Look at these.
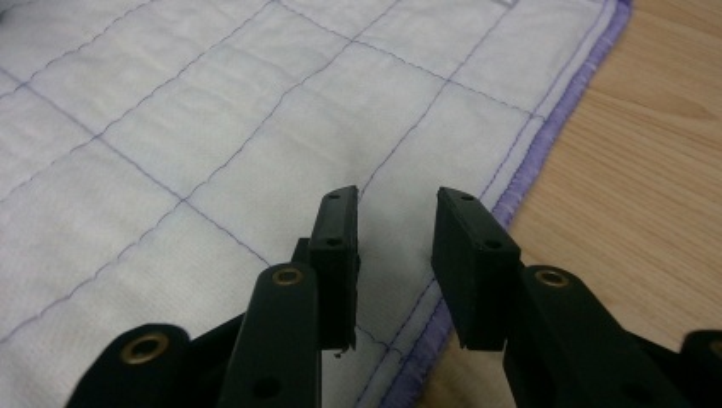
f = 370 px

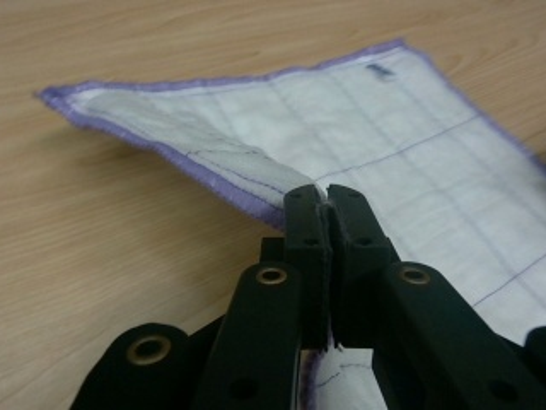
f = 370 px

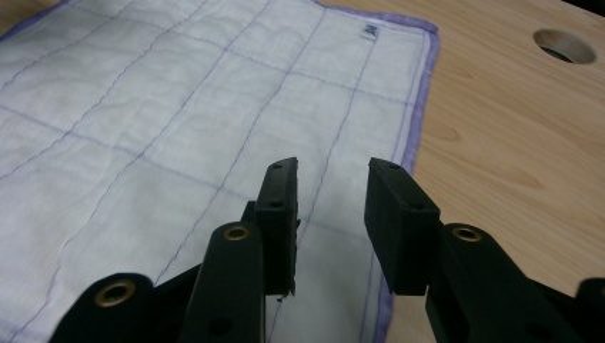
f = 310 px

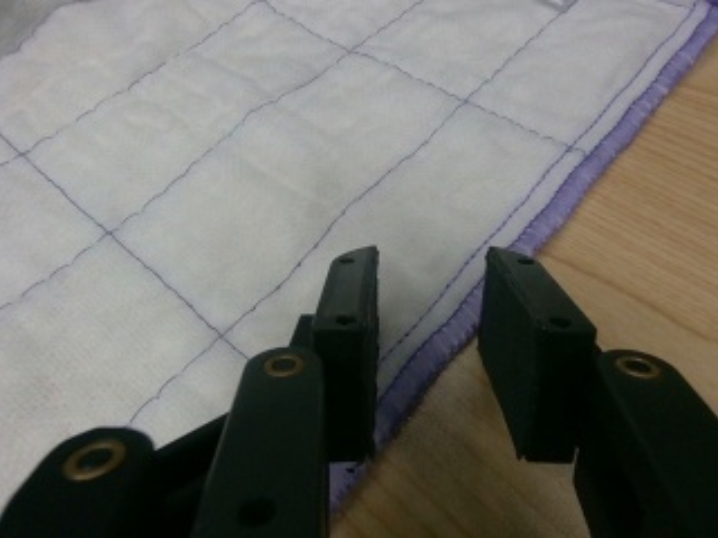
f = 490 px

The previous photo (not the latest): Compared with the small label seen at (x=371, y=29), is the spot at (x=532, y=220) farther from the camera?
no
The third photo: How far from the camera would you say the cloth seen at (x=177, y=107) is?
180 mm
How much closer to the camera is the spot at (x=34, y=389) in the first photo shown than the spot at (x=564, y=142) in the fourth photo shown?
40 mm
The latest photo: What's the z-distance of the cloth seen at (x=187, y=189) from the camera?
138 mm
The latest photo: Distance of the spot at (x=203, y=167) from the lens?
142 mm
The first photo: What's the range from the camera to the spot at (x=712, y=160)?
134 mm
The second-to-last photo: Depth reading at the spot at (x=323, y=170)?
163 mm
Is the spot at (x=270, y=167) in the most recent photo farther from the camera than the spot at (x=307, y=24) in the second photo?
no
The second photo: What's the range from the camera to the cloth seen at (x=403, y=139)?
241 mm
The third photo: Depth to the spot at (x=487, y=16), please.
275 mm
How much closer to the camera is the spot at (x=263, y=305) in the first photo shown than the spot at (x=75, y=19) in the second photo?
216 mm
